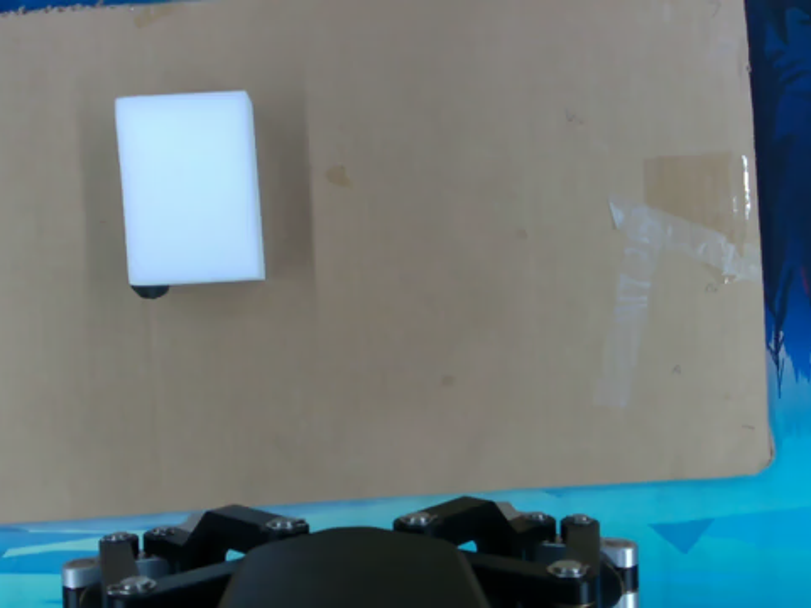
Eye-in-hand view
In real life, the white rectangular foam sponge at (186, 134) is about 3.9 inches long.
The white rectangular foam sponge at (186, 134) is at a depth of 15.8 inches.
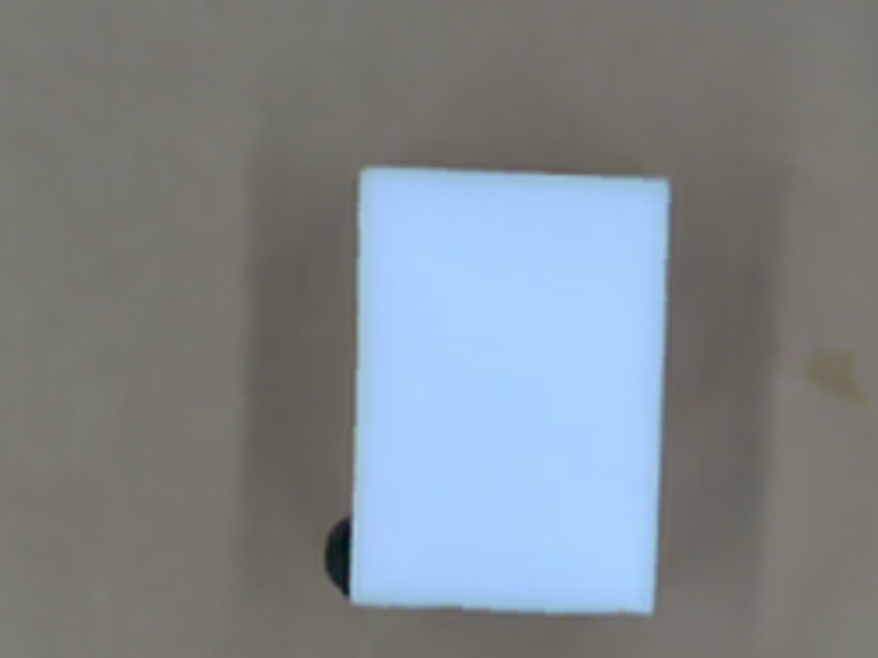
The white rectangular foam sponge at (512, 260) is at a depth of 13.7 inches.
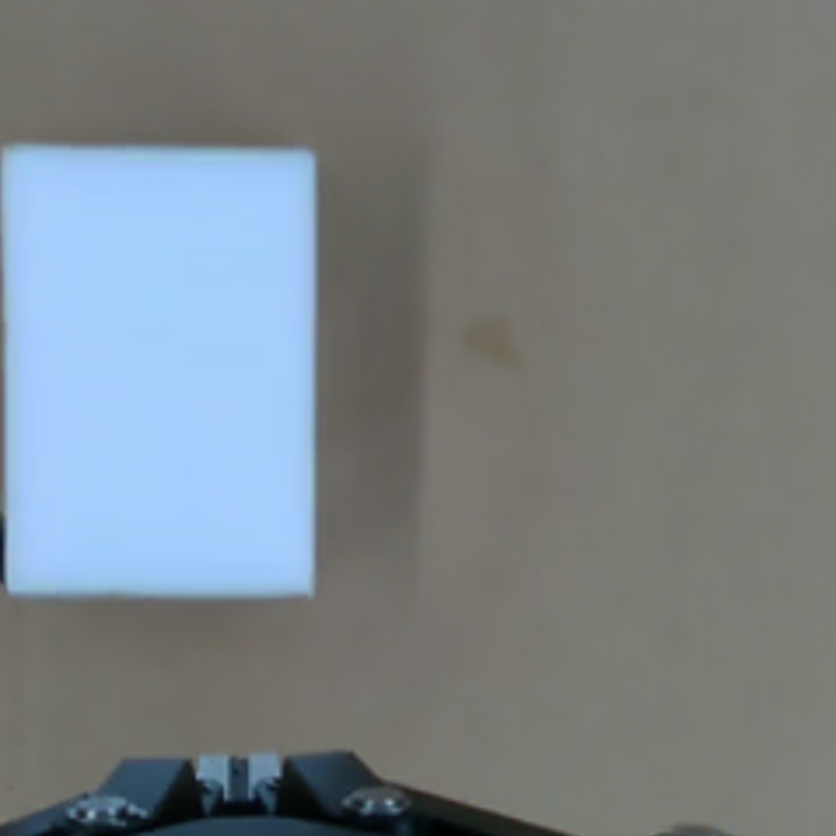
The white rectangular foam sponge at (155, 232) is at a depth of 13.5 inches.
